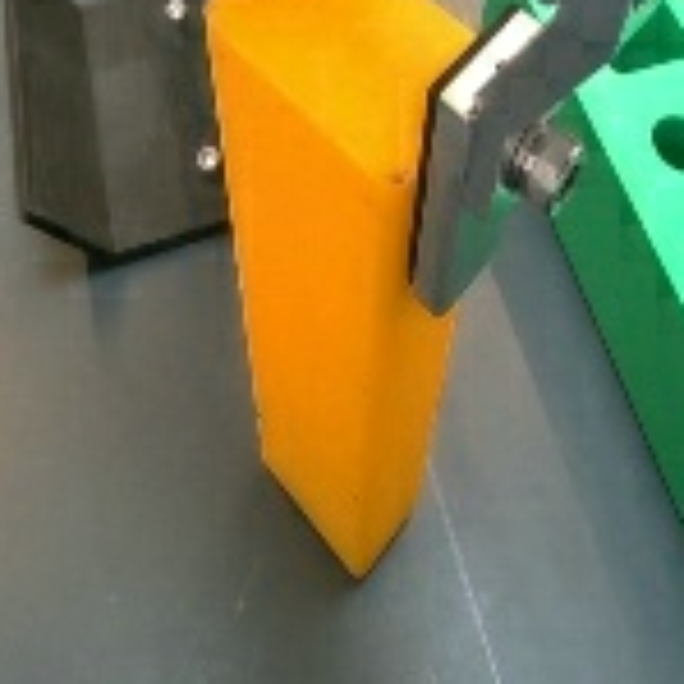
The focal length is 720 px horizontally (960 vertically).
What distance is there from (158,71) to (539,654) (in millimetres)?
247

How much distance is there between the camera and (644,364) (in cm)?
26.7

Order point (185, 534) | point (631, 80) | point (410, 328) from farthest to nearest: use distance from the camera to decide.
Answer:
point (631, 80) → point (185, 534) → point (410, 328)

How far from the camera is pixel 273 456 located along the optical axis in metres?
0.251

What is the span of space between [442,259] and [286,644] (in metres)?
0.145

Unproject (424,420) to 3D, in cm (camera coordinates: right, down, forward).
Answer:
(2.4, 1.7, 21.5)

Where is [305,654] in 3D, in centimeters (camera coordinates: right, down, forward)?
(-1.2, 7.7, 24.0)

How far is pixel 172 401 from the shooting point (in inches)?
10.76

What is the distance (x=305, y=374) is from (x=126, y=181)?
0.154 meters

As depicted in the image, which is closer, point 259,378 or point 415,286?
point 415,286

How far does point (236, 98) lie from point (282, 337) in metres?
0.059

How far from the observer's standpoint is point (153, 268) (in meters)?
0.297

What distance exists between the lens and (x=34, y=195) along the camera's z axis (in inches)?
10.43

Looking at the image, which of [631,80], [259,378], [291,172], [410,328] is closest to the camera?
[291,172]

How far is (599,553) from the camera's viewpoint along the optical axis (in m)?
0.258

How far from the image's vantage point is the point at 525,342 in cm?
29.0

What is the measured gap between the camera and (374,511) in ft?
0.731

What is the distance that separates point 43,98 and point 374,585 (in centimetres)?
20.0

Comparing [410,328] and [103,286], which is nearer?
[410,328]

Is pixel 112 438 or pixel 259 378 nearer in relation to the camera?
pixel 259 378

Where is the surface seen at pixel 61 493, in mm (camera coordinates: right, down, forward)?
(-102, 41, 257)

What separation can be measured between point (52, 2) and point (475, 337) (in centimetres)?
22.9

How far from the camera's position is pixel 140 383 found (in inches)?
10.87
